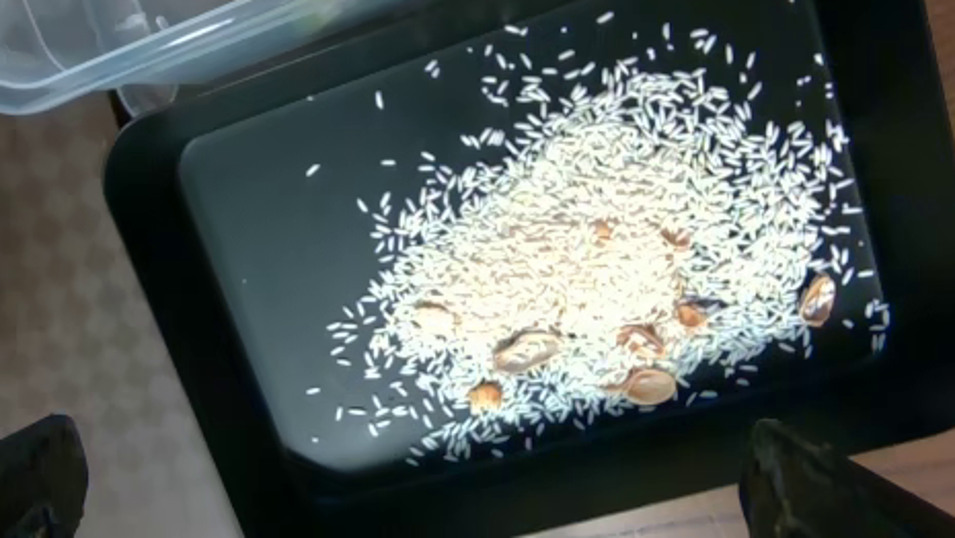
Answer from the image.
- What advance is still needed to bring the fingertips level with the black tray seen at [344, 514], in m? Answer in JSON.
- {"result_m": 0.138}
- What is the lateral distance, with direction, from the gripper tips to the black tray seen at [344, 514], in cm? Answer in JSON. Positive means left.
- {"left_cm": 2.7}
